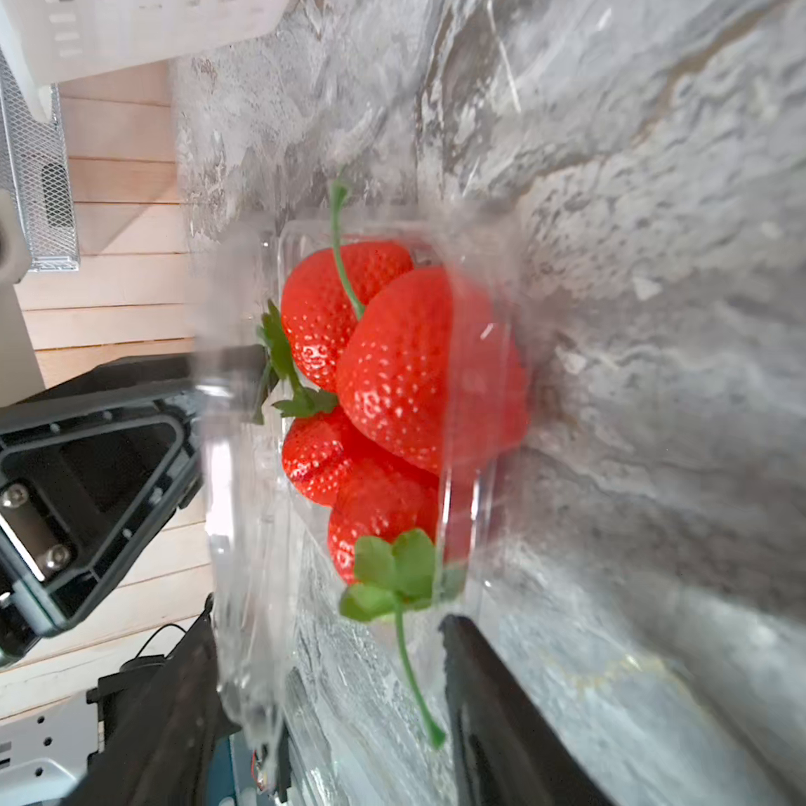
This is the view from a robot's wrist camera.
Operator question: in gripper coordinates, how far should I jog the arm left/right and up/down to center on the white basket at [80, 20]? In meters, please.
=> Left by 0.087 meters, up by 0.118 meters.
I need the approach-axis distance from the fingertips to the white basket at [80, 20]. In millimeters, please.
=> ~127 millimeters.
